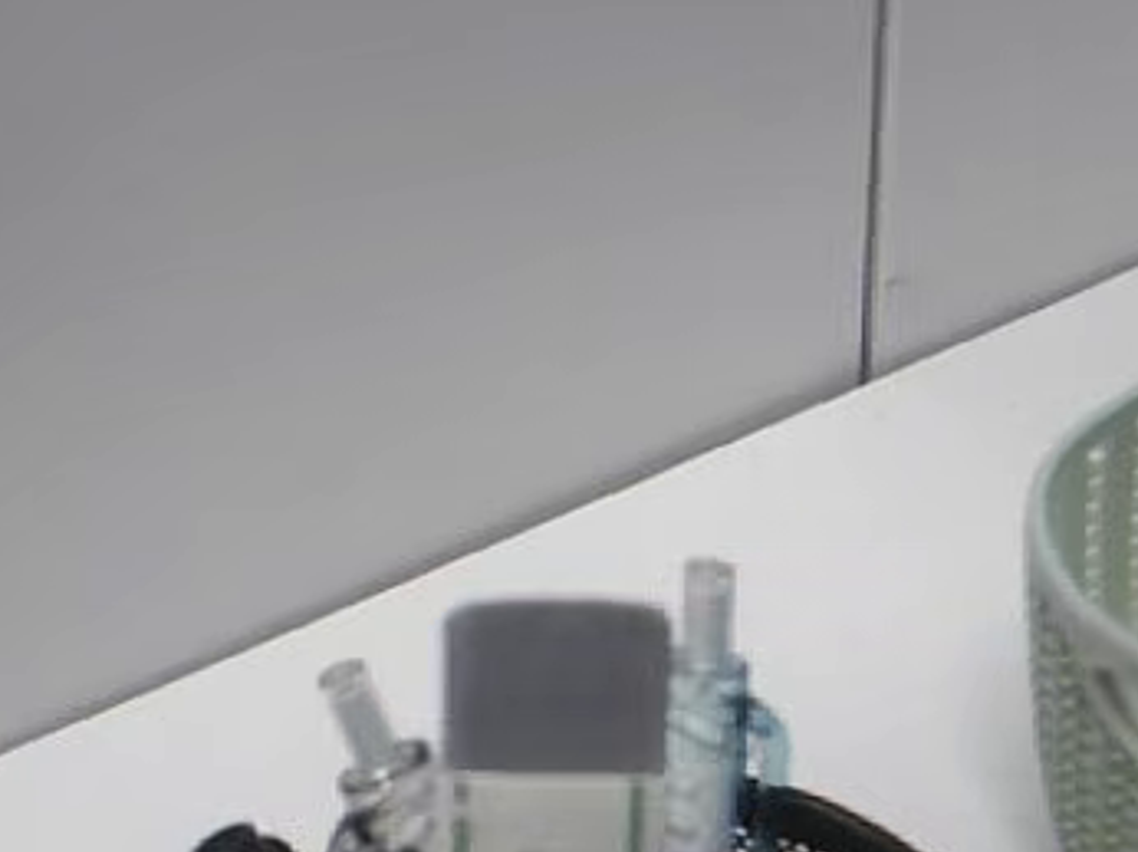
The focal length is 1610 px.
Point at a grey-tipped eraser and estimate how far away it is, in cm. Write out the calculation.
Pixel: (554, 679)
Edge pixels: (448, 687), (666, 687)
Size in pixels = 666 − 448 = 218 px
Real size ≈ 1.4 cm
Distance = focal length × real size / size in pixels = 1610 × 1.4 / 218 = 10.3 cm
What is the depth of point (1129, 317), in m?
0.410
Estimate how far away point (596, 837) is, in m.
0.105
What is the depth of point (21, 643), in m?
0.332
